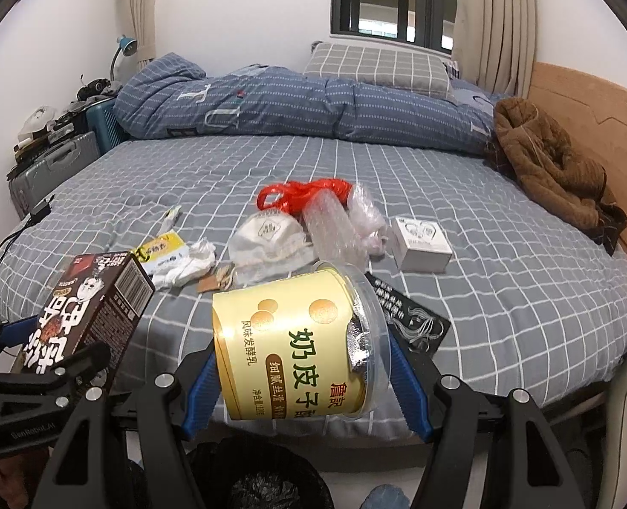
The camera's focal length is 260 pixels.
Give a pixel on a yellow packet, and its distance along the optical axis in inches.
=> [161, 248], 13.5 in
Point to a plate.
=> I can't find the plate in this picture.
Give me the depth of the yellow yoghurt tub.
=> 3.7 in
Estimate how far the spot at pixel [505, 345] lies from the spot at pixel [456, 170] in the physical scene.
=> 25.5 in
